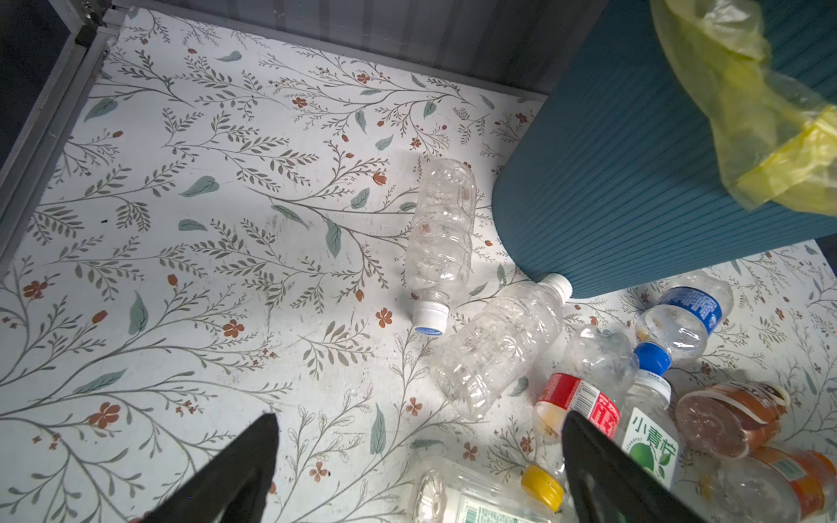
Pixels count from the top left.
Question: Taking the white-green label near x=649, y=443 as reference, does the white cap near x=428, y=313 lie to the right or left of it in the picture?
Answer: Left

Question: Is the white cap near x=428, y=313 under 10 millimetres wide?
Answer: No

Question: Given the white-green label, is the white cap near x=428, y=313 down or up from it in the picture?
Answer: Up

